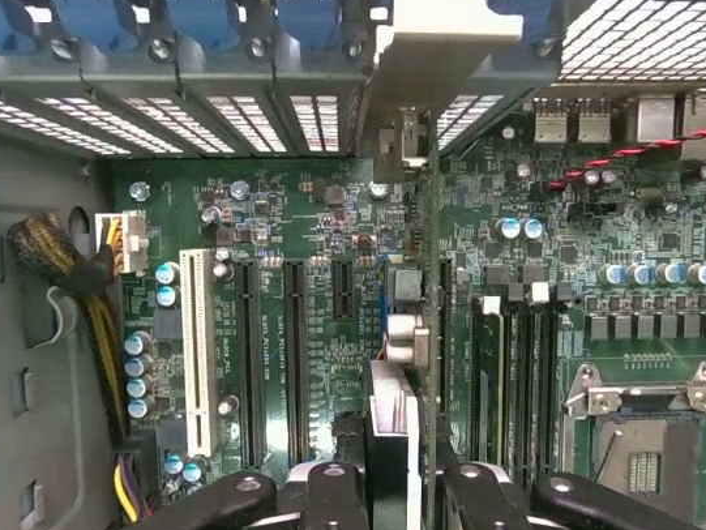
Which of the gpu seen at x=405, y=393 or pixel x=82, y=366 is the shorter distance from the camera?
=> The gpu seen at x=405, y=393
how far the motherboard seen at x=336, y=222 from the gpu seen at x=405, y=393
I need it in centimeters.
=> 10.4 centimeters
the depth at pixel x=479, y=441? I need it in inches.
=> 8.8 inches
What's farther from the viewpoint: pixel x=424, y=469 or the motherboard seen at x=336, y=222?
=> The motherboard seen at x=336, y=222
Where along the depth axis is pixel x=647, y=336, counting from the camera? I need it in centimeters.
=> 21.9 centimeters
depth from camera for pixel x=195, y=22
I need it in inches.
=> 3.9 inches
